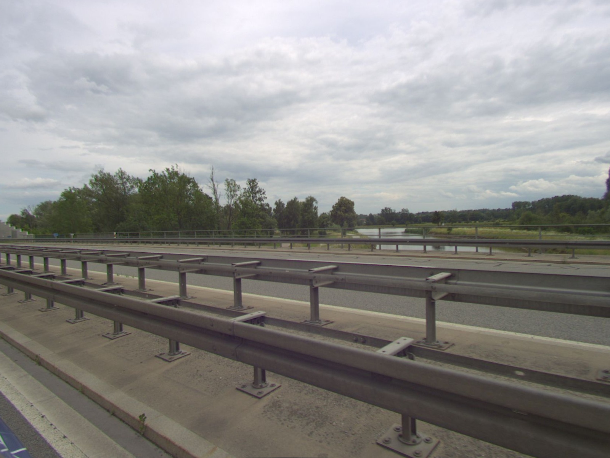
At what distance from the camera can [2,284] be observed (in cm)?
1000

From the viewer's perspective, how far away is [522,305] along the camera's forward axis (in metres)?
3.35

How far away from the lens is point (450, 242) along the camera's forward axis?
16.2 m

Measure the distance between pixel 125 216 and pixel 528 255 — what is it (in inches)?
3063

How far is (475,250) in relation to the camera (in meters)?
16.7

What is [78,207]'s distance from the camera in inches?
2845

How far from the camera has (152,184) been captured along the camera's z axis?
62.3m

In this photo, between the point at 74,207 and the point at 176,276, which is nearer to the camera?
the point at 176,276

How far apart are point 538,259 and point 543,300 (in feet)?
42.3

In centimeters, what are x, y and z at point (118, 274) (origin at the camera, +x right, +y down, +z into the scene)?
(-529, 125, 1059)

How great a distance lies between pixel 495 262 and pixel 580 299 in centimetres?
1217

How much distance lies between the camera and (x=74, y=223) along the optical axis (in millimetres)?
69412

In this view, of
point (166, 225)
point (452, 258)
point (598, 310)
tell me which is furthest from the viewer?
point (166, 225)

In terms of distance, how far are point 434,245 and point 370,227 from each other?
4094 millimetres

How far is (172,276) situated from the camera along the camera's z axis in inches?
390

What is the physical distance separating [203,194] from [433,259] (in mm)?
52493

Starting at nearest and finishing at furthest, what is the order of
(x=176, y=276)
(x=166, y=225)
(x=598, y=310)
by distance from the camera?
(x=598, y=310) < (x=176, y=276) < (x=166, y=225)

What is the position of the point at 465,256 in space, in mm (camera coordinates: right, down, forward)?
(6483, 1064, 15663)

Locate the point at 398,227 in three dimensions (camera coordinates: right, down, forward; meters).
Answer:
(4.58, -0.07, 18.82)

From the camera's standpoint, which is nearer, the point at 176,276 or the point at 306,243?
the point at 176,276

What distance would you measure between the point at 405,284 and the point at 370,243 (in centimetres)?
1517

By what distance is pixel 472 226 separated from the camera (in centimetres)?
1668

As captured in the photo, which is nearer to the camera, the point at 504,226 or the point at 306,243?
the point at 504,226
